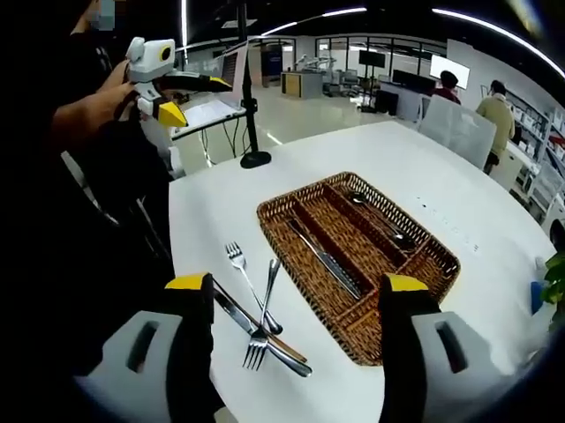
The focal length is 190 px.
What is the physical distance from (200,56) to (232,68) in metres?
6.259

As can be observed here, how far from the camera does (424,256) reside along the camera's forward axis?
29.4 cm

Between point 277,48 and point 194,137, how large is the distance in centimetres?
444.1

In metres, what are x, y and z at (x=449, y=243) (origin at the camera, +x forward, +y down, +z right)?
(0.310, 0.113, 0.368)

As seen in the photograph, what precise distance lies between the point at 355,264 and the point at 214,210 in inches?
13.45

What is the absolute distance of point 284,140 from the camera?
257.9 centimetres

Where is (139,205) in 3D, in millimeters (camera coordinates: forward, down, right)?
(417, 30, -459)

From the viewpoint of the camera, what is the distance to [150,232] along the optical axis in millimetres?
464

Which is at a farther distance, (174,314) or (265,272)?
(265,272)

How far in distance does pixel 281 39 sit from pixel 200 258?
270.80 inches

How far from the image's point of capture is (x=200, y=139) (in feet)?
9.474

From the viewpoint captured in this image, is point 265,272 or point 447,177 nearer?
point 265,272

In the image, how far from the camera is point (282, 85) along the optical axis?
484.5 centimetres

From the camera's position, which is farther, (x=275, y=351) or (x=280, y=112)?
(x=280, y=112)

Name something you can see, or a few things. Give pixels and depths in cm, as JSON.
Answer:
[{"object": "brown woven wicker tray", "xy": [305, 196], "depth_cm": 41.2}, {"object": "round white table", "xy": [415, 167], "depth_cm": 55.0}, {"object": "silver table knife", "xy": [324, 258], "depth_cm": 31.8}]

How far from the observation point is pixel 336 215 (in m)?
0.398

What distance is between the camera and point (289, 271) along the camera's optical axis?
29.8 cm

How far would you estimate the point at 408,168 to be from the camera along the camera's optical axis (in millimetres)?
546
